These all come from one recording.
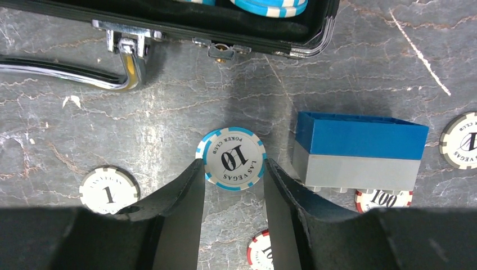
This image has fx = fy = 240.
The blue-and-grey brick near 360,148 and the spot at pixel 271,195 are 60 millimeters apart.
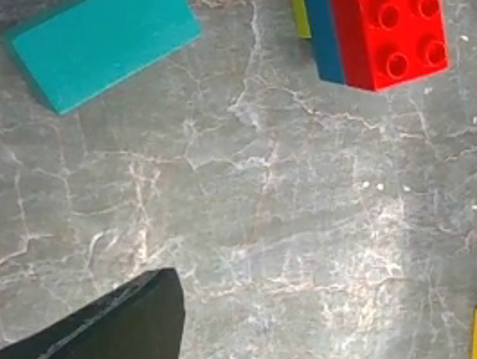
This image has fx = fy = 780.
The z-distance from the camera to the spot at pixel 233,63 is 286 millimeters.
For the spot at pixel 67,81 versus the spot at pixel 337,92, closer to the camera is the spot at pixel 67,81.
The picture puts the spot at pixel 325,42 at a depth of 279 millimeters.
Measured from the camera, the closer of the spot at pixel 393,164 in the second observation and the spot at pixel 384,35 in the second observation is the spot at pixel 384,35 in the second observation.
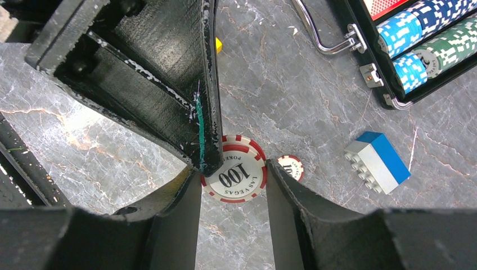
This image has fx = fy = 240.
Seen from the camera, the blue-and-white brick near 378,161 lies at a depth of 279 millimeters.
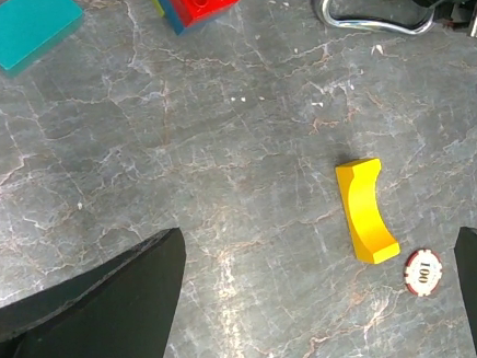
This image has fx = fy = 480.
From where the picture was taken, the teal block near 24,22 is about 264 millimeters away.
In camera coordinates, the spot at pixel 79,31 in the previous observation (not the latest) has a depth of 80 millimeters.
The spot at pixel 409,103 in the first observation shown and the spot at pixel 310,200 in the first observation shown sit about 124 millimeters from each other.
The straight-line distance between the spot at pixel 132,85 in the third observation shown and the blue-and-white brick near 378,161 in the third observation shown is 277 millimeters.
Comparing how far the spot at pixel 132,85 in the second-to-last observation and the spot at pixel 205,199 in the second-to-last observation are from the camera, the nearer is the spot at pixel 132,85 in the second-to-last observation.
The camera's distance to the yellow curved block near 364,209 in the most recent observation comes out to 353 millimeters.
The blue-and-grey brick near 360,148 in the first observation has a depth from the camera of 131 millimeters.
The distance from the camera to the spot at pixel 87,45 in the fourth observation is 298 millimeters.
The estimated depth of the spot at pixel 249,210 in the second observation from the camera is 300 millimeters.
